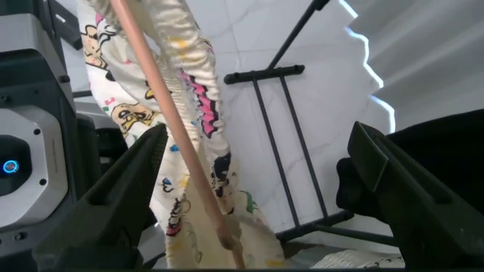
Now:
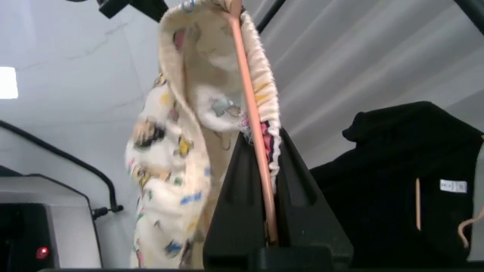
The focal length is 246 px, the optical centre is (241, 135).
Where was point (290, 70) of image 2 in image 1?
out of view
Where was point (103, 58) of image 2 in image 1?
out of view
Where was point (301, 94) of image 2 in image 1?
[433, 15]
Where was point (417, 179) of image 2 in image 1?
out of view
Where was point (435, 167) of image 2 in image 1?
out of view
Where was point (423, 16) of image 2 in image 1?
out of view
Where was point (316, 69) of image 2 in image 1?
out of view
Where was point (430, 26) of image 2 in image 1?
out of view
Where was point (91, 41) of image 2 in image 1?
out of view
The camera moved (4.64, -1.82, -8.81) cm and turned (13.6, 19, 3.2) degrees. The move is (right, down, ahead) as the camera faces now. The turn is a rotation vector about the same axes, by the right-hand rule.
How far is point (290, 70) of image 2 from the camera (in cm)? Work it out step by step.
Same point in image 1: out of view, so can't triangulate
Depth by eye ≈ 144.6 cm
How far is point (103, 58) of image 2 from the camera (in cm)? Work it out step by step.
Same point in image 1: out of view, so can't triangulate
Depth by eye ≈ 127.0 cm
